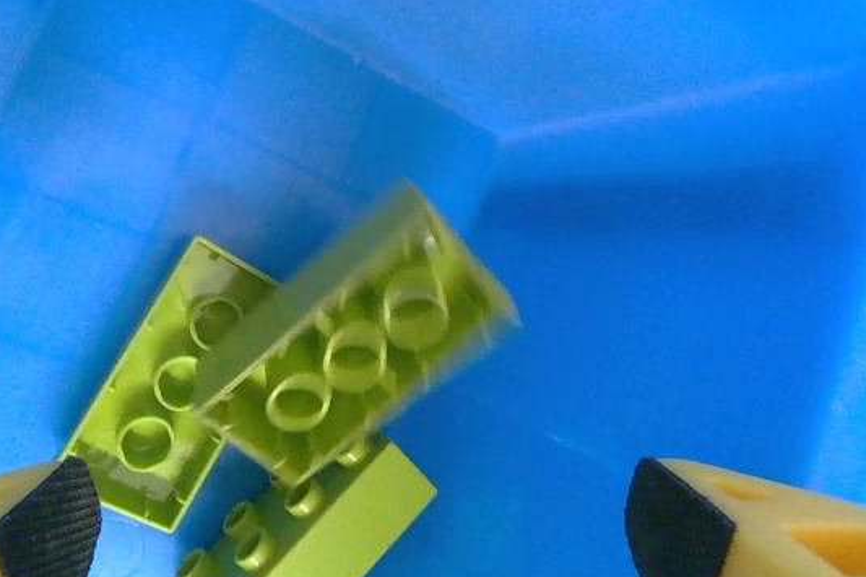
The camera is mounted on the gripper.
- In standard image coordinates, is the x value of the green lego located at <148, 451> less than half the image width?
- yes
- Suppose the image is mirrored top-to-bottom; is the green lego located at <148, 451> then positioned lower in it than the green brick located at <394, 303>?
- no
- Counting the green brick located at <394, 303> and the green lego located at <148, 451>, how many lie further right in the image than the green lego located at <148, 451>: one or none?
- one
